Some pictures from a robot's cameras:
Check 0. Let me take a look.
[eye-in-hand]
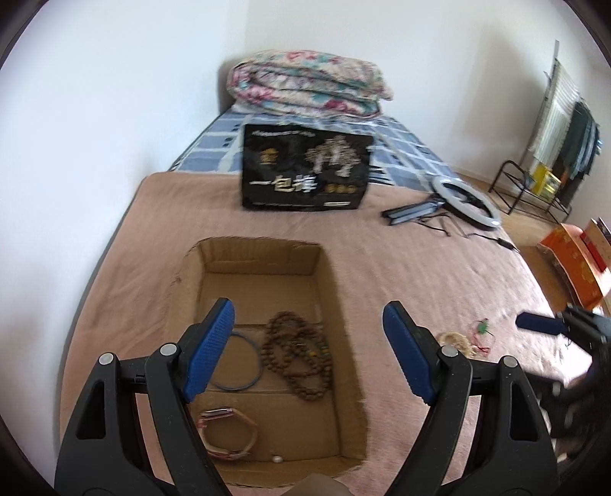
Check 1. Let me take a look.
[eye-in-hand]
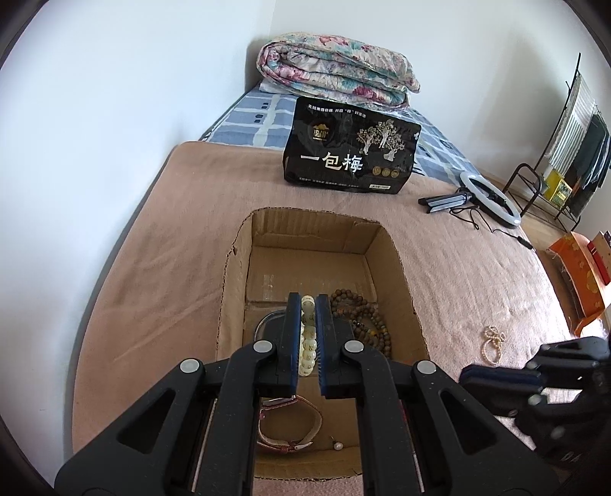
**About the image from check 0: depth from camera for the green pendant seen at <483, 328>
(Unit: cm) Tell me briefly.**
Roughly 28.5 cm from the viewpoint.

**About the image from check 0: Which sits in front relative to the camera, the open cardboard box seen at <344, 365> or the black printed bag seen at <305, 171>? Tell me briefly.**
The open cardboard box, by the look of it.

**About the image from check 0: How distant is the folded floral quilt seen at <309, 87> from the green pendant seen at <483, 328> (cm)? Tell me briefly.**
Looks like 101.9 cm.

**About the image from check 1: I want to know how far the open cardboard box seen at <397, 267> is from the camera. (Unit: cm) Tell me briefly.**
The depth is 23.9 cm.

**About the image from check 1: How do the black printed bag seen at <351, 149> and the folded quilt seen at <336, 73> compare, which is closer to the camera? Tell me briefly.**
I'd say the black printed bag.

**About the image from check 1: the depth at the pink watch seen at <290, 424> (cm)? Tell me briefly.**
About 16.0 cm from the camera.

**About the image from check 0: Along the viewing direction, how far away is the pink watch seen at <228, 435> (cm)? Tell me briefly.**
Looks like 15.8 cm.

